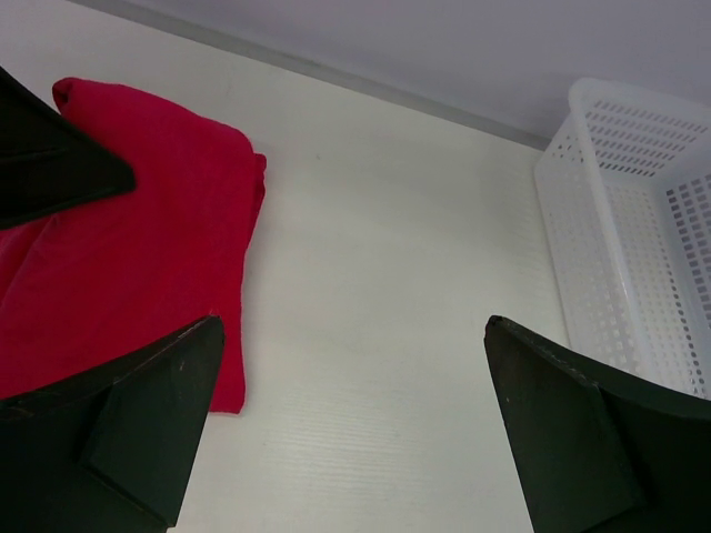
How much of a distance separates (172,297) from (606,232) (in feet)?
1.10

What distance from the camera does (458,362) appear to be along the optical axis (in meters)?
0.38

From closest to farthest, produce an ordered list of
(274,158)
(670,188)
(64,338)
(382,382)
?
(64,338) < (382,382) < (274,158) < (670,188)

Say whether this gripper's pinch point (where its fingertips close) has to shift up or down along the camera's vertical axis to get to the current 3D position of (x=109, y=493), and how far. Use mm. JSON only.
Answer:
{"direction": "down", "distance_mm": 23}

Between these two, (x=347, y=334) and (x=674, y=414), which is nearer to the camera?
(x=674, y=414)

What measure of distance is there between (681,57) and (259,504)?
1.791 feet

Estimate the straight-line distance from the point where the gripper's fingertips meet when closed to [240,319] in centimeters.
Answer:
19.4

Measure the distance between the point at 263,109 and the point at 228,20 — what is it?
4.09 inches

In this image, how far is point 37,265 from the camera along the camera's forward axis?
0.870 ft

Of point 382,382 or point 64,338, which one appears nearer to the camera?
point 64,338

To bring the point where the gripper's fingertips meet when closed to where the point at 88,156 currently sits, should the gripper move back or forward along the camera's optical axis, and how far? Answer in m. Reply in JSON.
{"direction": "forward", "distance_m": 0.045}

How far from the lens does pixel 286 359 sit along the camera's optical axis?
0.33m

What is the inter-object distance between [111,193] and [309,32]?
30.5 centimetres

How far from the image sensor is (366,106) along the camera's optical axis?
1.456ft

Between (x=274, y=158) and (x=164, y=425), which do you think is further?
(x=274, y=158)

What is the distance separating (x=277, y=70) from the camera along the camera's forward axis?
1.384 feet

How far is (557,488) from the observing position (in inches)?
3.74

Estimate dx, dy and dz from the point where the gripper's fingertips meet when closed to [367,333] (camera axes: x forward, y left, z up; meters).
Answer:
(0.213, -0.013, -0.036)

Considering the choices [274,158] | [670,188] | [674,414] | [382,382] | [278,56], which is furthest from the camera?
[670,188]

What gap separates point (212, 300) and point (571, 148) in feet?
1.14

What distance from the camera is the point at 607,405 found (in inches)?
2.99

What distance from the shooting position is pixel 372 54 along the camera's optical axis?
449 millimetres

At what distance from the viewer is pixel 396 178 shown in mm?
425

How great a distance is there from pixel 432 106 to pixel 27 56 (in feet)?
1.24

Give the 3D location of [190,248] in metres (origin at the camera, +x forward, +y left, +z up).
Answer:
(0.312, 0.115, 0.012)

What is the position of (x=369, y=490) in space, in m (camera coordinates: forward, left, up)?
(0.321, -0.013, -0.166)

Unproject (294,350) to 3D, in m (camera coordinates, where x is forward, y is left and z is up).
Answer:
(0.338, 0.044, -0.066)
